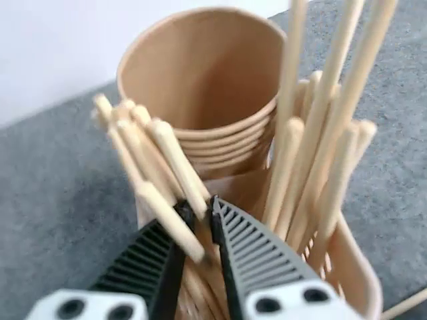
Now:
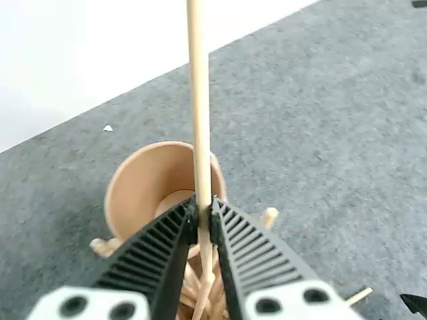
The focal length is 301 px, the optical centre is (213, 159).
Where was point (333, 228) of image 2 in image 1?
[413, 191]
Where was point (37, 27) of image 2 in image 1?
out of view
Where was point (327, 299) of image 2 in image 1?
on the gripper
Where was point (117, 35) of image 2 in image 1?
out of view
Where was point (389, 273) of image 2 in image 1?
out of view
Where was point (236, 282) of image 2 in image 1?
on the gripper
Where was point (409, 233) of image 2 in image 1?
out of view
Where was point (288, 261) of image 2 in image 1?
on the gripper
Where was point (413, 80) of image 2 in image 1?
out of view
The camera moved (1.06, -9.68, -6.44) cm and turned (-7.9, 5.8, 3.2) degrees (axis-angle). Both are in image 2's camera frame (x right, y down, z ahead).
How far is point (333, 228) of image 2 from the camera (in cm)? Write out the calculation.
Match in image 1: (413, 191)
Lens distortion: small
Corrected for the turn = (413, 191) rotated by (7.9, -5.8, -3.2) degrees = (372, 139)
Disparity in y = 139 - 228 = -89 px
Pixels from centre = 139 - 159 = -20 px
Depth = (focal length * move down - pixels from centre * move ahead) / disparity = (301 * (-9.68) - (-20) * (-6.44)) / (-89) = (-2913.68 - 128.8) / (-89) = -3042.48 / (-89) = 34.2 cm
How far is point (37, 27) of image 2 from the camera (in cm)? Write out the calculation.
Match in image 1: out of view, so can't triangulate
Depth: about 32.1 cm
